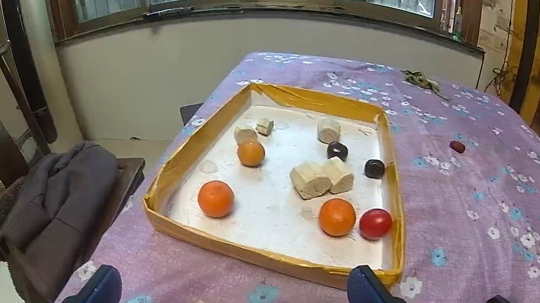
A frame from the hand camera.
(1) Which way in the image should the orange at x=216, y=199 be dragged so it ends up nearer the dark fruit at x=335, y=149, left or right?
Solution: right
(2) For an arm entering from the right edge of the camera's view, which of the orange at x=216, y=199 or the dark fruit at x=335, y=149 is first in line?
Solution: the dark fruit
